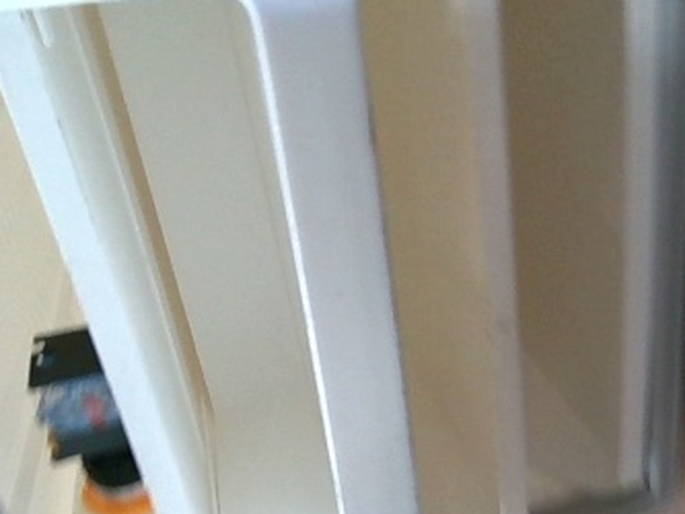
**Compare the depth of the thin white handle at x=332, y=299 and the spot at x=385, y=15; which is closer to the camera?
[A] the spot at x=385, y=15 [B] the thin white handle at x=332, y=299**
B

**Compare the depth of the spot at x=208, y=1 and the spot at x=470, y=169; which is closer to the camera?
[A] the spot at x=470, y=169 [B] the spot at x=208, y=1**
A

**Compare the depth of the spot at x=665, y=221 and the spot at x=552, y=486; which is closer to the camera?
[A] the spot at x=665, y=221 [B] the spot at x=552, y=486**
A

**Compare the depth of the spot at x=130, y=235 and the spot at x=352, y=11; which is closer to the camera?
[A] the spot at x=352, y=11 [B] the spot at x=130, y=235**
A

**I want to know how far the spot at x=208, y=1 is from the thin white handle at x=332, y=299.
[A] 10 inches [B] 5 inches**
A

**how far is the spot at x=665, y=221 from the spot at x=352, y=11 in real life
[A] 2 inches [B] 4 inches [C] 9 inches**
C

